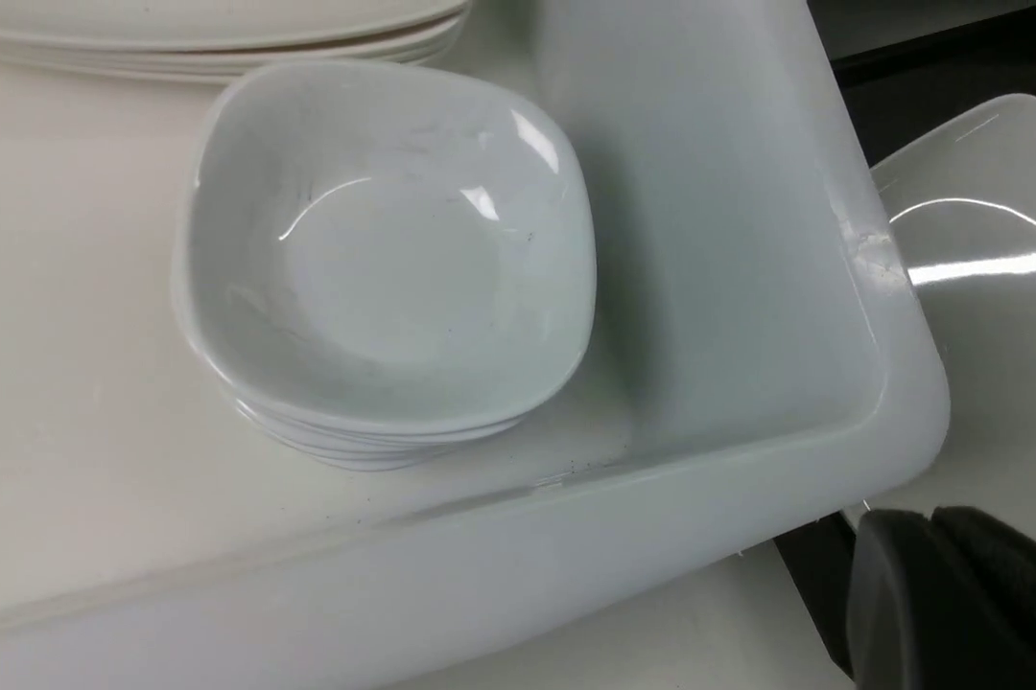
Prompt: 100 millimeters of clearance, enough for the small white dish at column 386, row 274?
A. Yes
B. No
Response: B. No

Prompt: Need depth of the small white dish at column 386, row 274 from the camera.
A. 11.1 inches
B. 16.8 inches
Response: A. 11.1 inches

